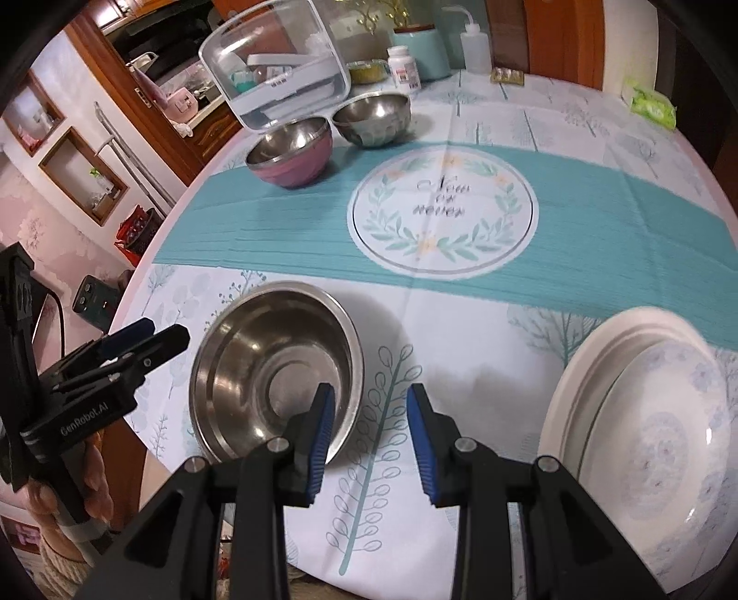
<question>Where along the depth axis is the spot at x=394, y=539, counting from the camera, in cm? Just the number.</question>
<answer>15.4</answer>
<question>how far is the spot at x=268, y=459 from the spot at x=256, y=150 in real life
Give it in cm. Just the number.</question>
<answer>39.8</answer>
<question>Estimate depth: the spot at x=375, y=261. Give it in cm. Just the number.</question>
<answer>25.7</answer>
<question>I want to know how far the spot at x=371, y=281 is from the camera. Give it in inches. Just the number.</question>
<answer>9.8</answer>
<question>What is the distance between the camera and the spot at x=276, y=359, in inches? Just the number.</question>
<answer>9.3</answer>
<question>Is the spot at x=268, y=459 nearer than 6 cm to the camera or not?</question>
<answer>No.</answer>
